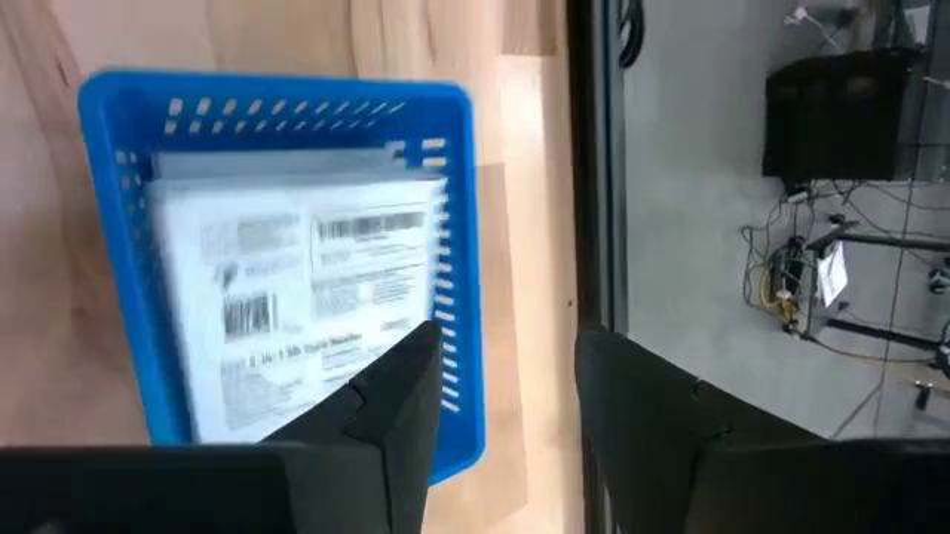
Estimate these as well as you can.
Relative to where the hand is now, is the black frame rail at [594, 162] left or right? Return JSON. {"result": "right"}
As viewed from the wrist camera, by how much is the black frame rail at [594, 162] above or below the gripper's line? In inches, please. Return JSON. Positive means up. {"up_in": 0.4}
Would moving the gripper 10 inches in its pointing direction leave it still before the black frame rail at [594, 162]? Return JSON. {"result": false}
